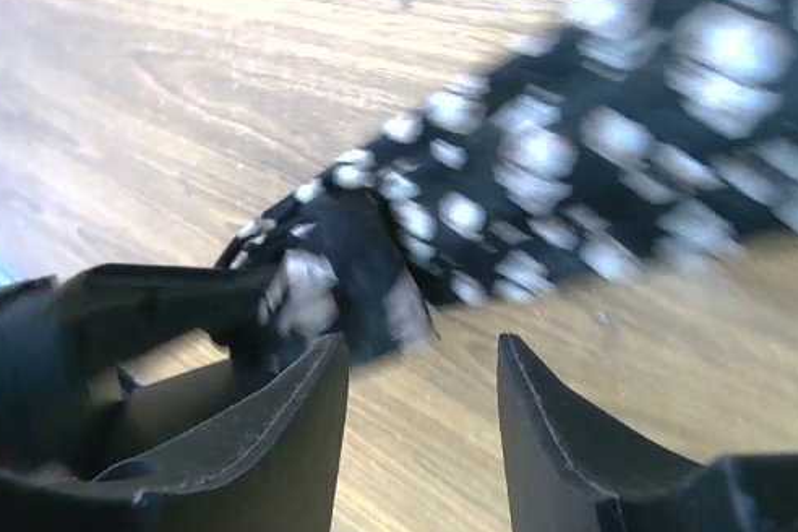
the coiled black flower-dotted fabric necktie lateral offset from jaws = right by 8 cm
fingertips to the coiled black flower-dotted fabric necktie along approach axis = 4 cm
